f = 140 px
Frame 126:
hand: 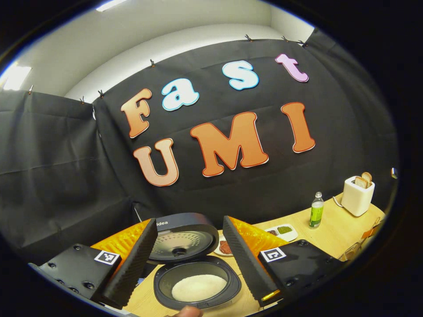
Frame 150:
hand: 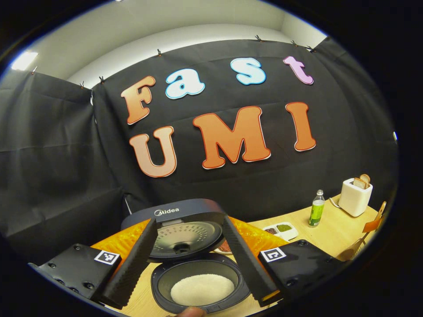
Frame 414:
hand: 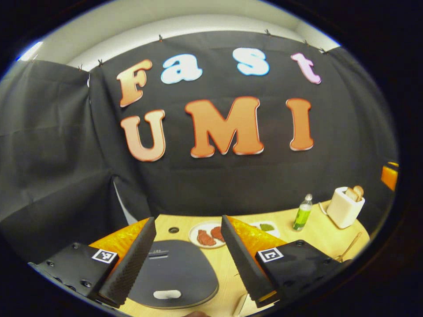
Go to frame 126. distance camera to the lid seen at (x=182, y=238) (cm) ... 30.0
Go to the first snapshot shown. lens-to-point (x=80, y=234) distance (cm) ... 39.6
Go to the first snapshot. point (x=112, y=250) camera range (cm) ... 6.2
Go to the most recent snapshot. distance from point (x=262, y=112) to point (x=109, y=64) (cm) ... 120.6
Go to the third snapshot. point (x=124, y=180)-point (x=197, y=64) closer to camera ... point (x=197, y=64)
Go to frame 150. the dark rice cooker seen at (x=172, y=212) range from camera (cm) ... 20.0
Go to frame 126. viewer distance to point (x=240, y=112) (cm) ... 71.5
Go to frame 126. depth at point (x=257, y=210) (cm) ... 76.8
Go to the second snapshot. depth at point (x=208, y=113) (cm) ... 72.2
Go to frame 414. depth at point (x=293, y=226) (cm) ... 54.8
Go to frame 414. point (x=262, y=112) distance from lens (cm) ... 63.6
